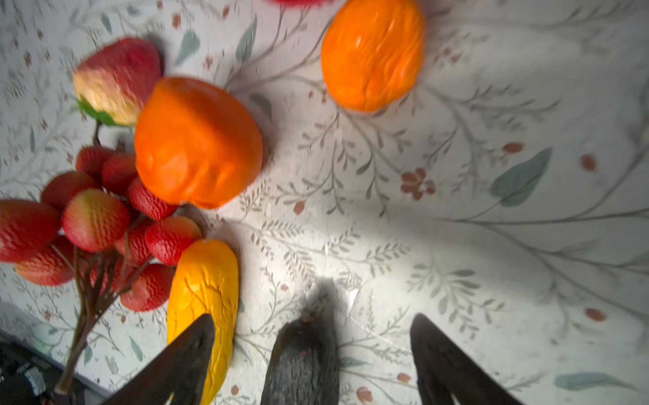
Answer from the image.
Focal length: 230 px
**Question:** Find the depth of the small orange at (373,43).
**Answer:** 100 mm

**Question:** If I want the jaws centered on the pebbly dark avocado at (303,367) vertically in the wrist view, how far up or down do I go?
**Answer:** 51 mm down

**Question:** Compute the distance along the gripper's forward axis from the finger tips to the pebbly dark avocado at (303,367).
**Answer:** 13 mm

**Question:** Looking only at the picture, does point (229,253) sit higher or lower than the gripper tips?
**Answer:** higher

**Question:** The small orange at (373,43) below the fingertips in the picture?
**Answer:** no

